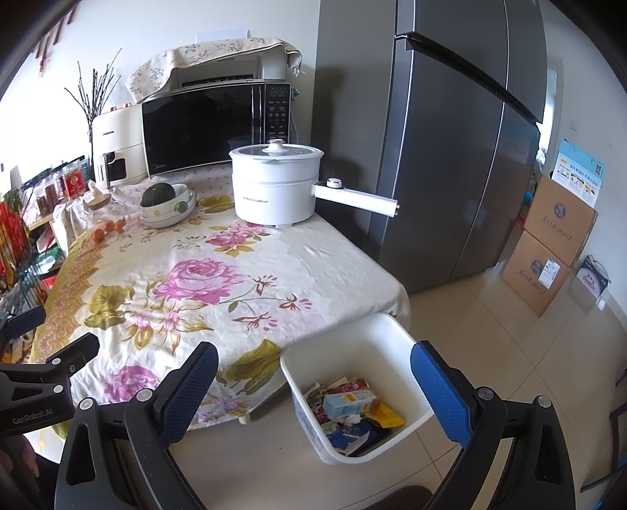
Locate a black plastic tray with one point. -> This photo doesn't show any black plastic tray.
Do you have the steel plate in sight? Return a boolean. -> false
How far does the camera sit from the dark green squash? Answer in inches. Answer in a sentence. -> From the look of it, the dark green squash is 20.4 inches from the camera.
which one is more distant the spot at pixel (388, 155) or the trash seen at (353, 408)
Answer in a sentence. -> Of the pair the spot at pixel (388, 155) and the trash seen at (353, 408), the one farther out is the spot at pixel (388, 155).
